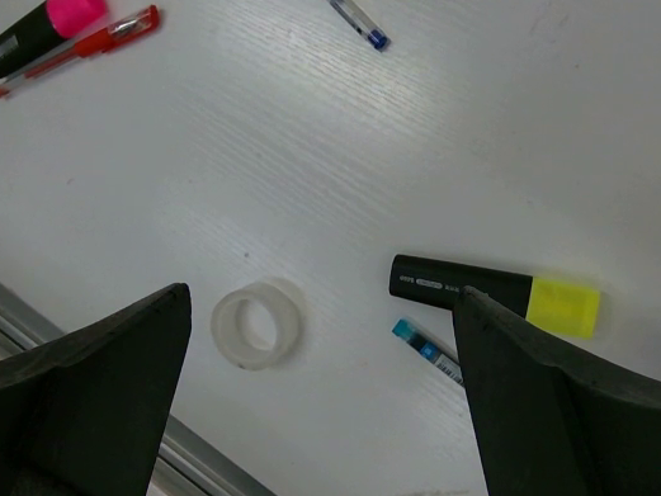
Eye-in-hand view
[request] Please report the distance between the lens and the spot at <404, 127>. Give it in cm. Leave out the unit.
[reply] 27.0
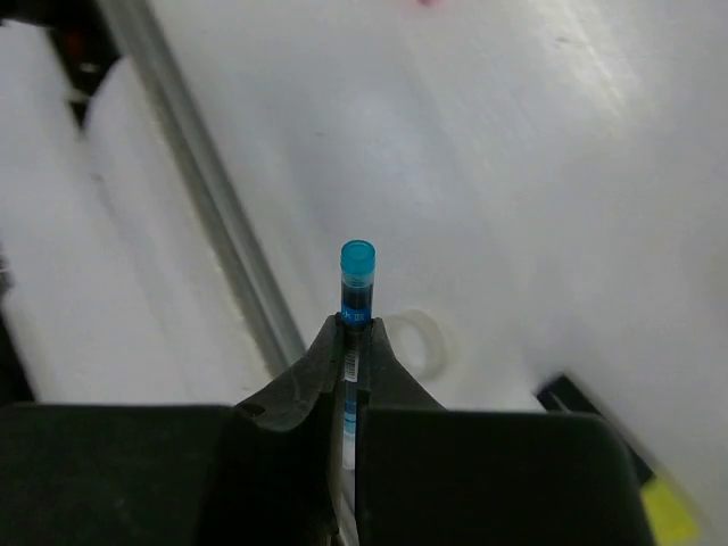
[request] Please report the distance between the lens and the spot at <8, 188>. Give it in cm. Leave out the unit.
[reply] 68.0
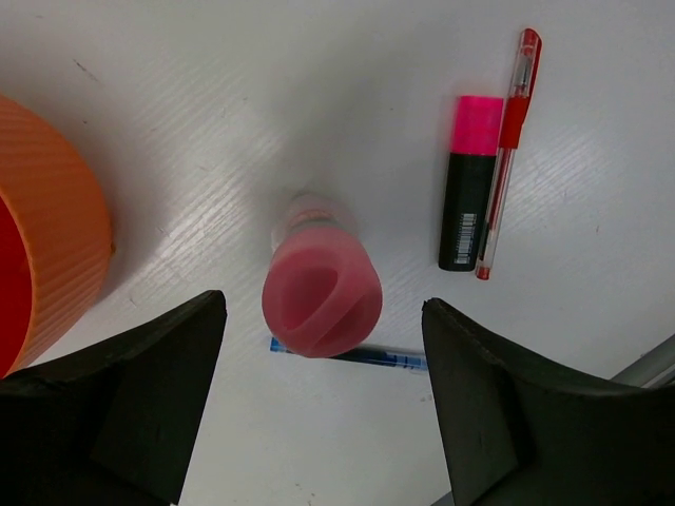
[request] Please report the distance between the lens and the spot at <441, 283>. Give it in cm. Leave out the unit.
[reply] 27.6
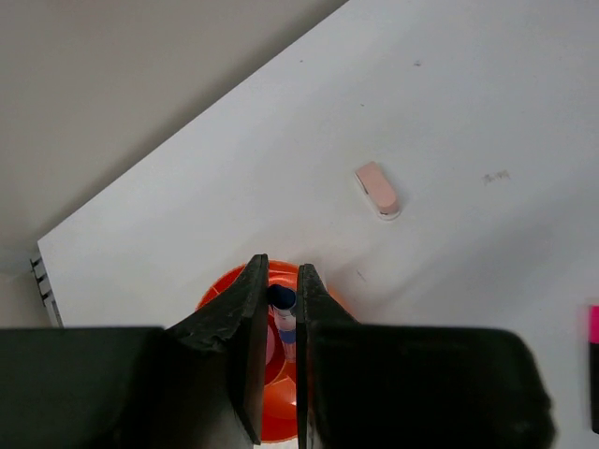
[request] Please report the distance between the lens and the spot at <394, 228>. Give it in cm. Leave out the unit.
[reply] 40.0
